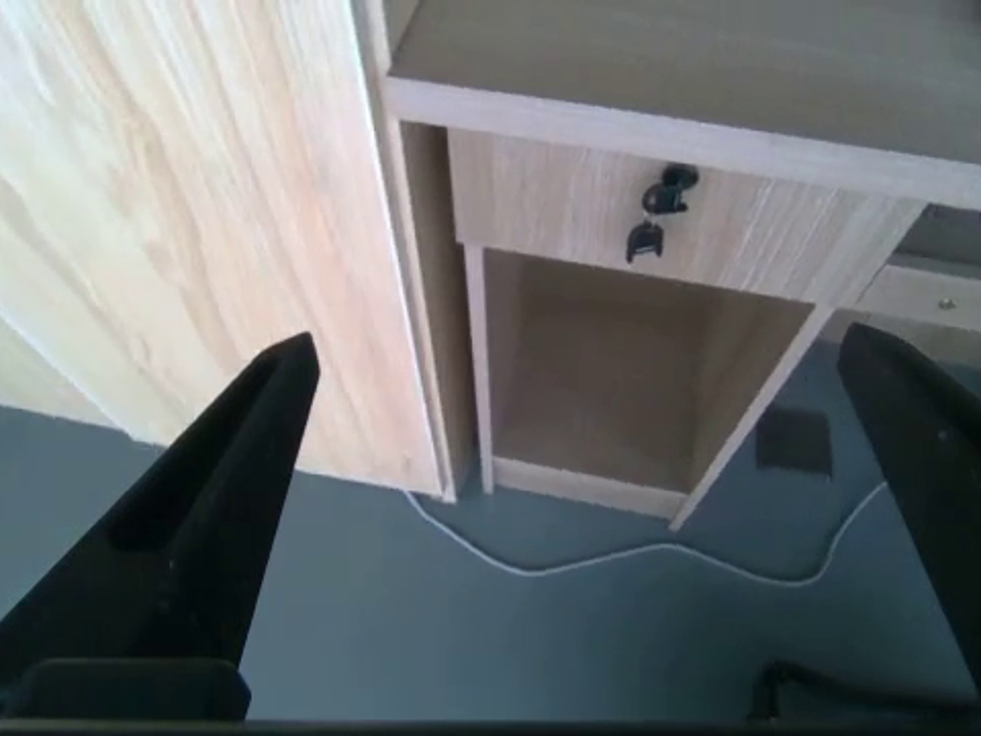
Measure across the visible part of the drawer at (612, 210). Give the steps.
True span ≈ 28.7 cm
Endpoints: (454, 185), (886, 255)
Span in the image = √((886 - 454)² + (255 - 185)²) = 438 px
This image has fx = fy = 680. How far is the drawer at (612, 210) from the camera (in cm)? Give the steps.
Depth = focal length × true span / span in the image = 680 × 28.7 / 438 = 44.6 cm
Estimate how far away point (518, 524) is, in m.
0.937
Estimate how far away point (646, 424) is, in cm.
88.7
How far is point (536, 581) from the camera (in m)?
0.901
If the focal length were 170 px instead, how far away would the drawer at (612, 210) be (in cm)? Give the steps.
Depth = focal length × true span / span in the image = 170 × 28.7 / 438 = 11.1 cm
